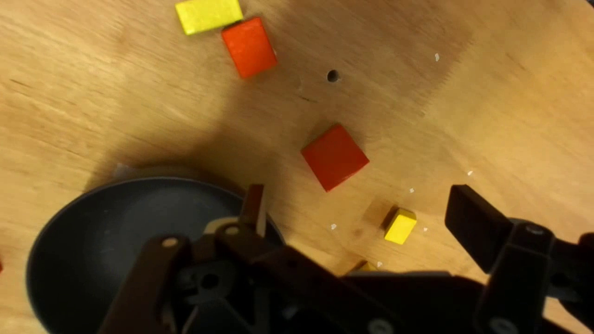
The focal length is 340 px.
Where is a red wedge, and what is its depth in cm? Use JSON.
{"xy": [335, 157], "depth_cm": 26.4}
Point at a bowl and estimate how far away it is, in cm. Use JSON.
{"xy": [139, 200], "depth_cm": 26.8}
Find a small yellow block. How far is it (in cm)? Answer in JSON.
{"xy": [400, 226], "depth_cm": 31.2}
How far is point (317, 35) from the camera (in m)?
0.249
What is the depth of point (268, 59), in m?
0.233
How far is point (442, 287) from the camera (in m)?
0.091
